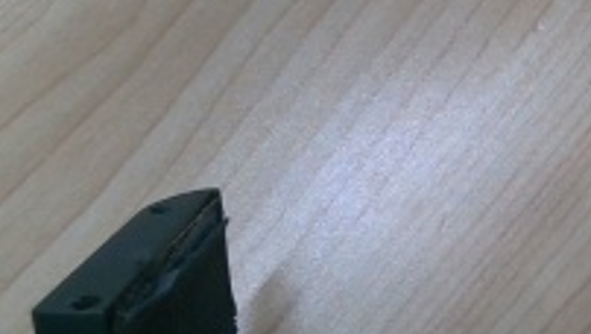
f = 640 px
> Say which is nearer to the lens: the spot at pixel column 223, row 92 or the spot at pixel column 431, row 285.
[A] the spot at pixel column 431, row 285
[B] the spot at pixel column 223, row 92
[A]
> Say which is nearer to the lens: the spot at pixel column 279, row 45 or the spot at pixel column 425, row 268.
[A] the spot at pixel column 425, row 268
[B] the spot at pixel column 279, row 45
[A]
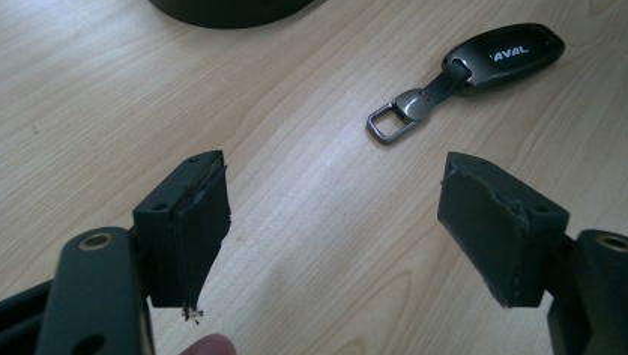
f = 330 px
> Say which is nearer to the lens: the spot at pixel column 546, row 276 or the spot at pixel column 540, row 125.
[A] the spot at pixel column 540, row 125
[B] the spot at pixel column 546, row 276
[B]
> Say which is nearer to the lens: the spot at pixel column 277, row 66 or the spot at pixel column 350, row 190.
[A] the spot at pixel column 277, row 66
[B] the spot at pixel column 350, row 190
[B]
